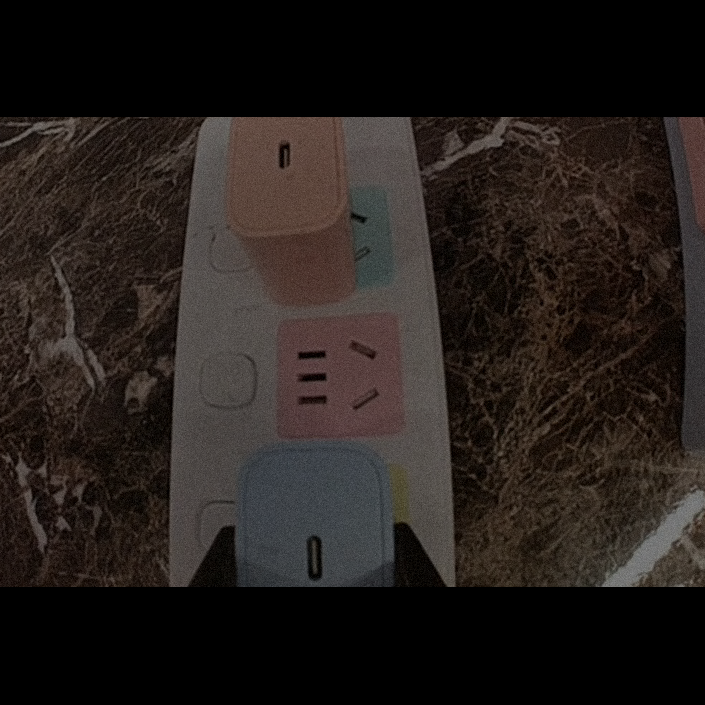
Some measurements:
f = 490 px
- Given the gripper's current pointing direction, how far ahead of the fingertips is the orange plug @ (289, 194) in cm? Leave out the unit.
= 4.2
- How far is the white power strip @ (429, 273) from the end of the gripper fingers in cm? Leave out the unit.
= 8.0
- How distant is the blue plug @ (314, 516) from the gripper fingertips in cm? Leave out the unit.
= 2.1
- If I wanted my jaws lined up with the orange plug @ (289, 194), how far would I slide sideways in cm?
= left by 0.7
